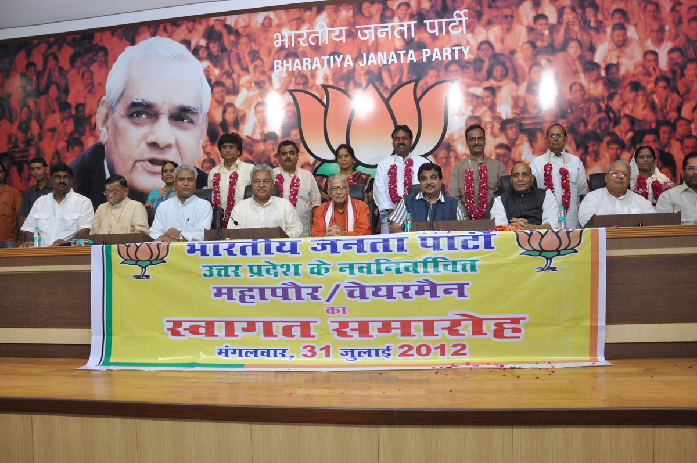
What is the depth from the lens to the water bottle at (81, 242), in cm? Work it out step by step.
Edge pixels: (70, 242), (93, 241)
True size across the line of sight ≈ 14.8 cm
Size in the image = √((93 − 70)² + (242 − 241)²) = 23 px
Focal length ≈ 510 px
Distance = focal length × true size ÷ size in the image = 510 × 14.8 ÷ 23 = 328.2 cm
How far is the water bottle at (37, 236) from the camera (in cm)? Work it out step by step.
Edge pixels: (37, 226), (37, 247)
True size across the line of sight ≈ 14.6 cm
Size in the image = 247 − 226 = 21 px
Distance = focal length × true size ÷ size in the image = 510 × 14.6 ÷ 21 = 354.6 cm
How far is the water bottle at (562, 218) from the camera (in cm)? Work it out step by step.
Edge pixels: (561, 204), (561, 229)
True size across the line of sight ≈ 15.6 cm
Size in the image = 229 − 204 = 25 px
Distance = focal length × true size ÷ size in the image = 510 × 15.6 ÷ 25 = 318.2 cm
